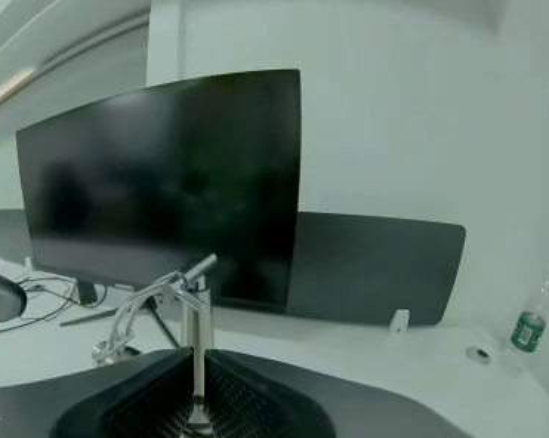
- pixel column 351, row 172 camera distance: 0.501 metres
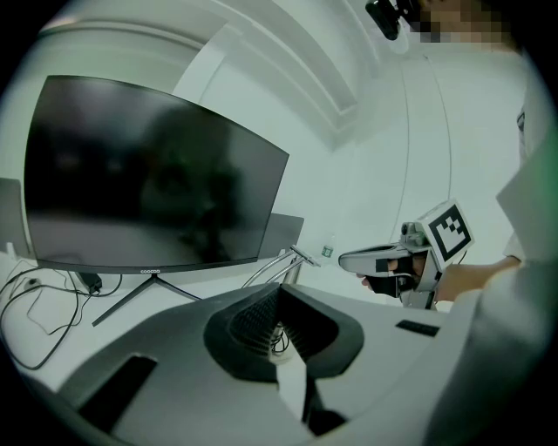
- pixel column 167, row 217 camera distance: 0.212 metres
